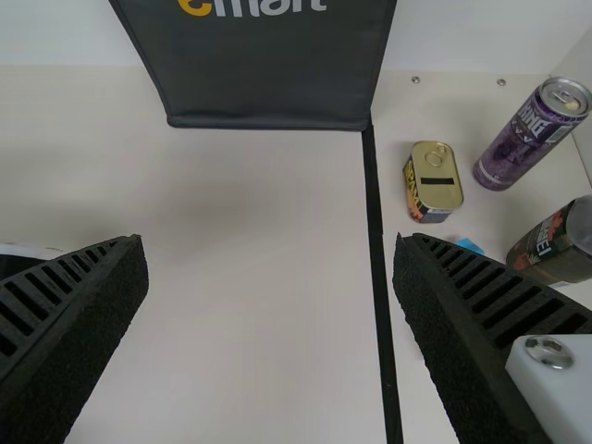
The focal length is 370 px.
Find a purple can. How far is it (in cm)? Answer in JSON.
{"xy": [560, 104], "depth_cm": 37.7}
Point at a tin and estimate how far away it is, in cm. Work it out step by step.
Pixel: (435, 190)
Edges: (428, 142), (437, 222)
Size in the image = sqrt((437 - 428)^2 + (222 - 142)^2) = 81 px
Physical size: about 10.7 cm
Depth = focal length * physical size / size in the image = 370 * 10.7 / 81 = 48.9 cm
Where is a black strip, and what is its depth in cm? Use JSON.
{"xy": [371, 170], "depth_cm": 51.6}
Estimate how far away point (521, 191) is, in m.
0.509
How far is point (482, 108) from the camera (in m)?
0.571
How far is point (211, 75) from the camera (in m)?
0.458
